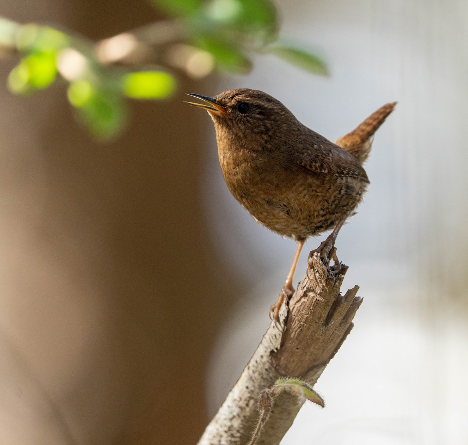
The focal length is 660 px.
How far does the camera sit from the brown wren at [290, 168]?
25.9 centimeters
